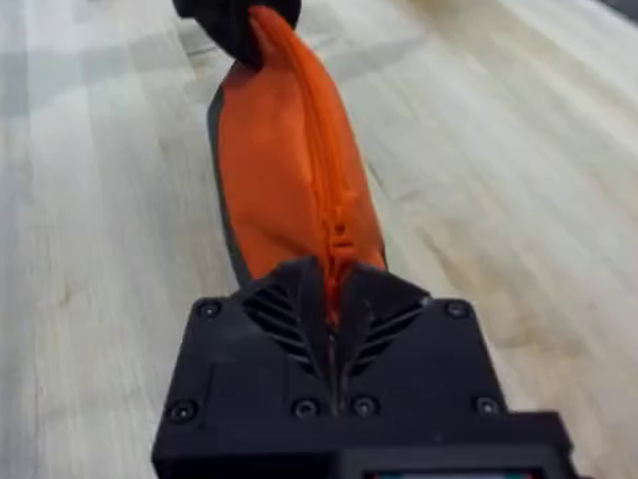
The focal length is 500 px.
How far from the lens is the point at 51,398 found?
258 mm

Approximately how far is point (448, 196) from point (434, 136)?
0.206 feet

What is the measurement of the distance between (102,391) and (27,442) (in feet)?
0.127

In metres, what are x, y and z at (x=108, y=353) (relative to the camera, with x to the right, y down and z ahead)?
(-0.114, 0.062, 0.273)

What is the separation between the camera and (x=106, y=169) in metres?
0.366

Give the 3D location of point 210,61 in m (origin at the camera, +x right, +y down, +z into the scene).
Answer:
(-0.099, -0.162, 0.452)

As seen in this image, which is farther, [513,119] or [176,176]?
[513,119]

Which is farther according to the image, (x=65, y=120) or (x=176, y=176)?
(x=65, y=120)

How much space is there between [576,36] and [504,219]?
0.838ft

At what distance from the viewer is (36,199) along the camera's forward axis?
1.147 ft

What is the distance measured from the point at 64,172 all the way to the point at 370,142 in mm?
226

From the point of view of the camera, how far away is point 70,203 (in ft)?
1.133

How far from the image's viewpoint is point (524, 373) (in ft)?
0.843

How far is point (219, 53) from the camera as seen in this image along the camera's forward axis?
460 mm

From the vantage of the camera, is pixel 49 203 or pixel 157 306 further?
pixel 49 203

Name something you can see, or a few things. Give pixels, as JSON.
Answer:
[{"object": "bag", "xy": [290, 144]}]

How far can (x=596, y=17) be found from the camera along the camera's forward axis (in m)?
0.479

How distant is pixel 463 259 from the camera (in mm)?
304
